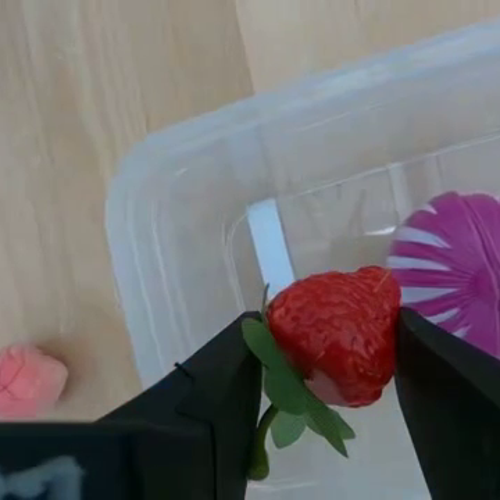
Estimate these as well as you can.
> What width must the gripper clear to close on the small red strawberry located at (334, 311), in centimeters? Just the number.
2.6
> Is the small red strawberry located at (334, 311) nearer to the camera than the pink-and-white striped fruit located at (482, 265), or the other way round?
small red strawberry
